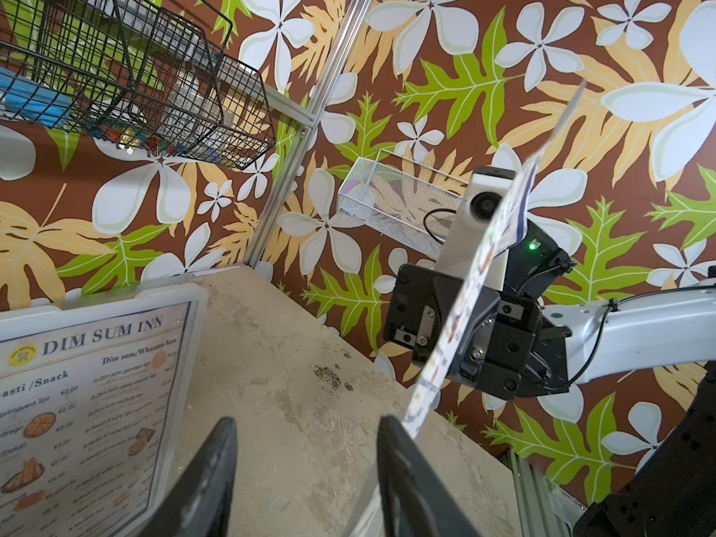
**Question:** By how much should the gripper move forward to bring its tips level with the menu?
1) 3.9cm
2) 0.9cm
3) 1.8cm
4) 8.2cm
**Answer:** 4) 8.2cm

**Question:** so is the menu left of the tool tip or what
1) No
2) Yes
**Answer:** 2) Yes

